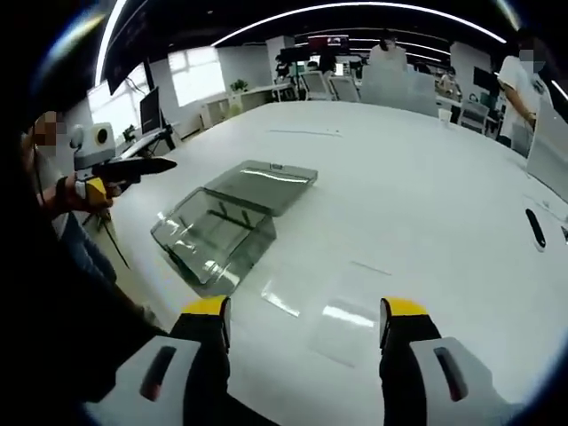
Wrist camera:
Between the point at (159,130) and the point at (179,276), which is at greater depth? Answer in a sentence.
Of the point at (159,130) and the point at (179,276), the one sitting further away is the point at (159,130).
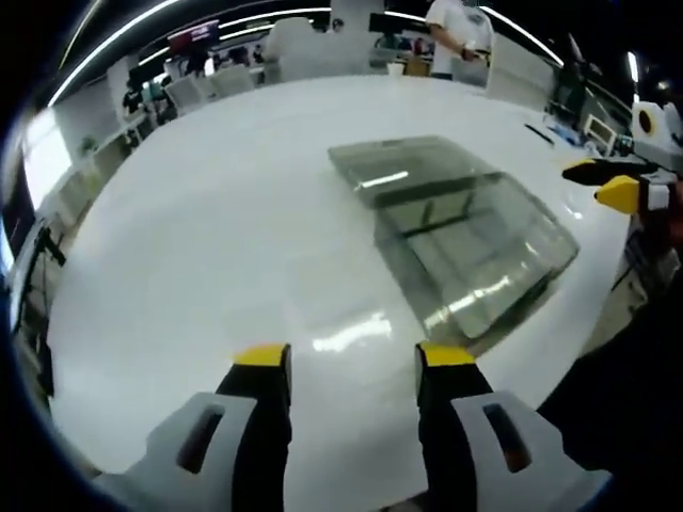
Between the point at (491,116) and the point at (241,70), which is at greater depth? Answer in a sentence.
Of the point at (491,116) and the point at (241,70), the one sitting further away is the point at (241,70).
